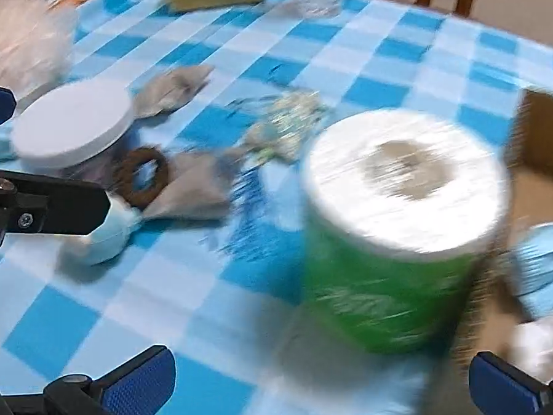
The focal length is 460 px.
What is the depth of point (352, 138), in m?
0.224
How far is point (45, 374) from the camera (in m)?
0.232
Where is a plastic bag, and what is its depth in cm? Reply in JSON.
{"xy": [20, 40], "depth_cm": 34.2}
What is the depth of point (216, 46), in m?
0.483
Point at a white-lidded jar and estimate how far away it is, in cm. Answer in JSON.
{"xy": [72, 127], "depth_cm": 27.2}
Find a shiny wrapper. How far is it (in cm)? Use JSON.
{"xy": [285, 120], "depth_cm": 35.7}
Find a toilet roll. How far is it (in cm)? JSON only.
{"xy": [401, 231], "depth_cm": 18.7}
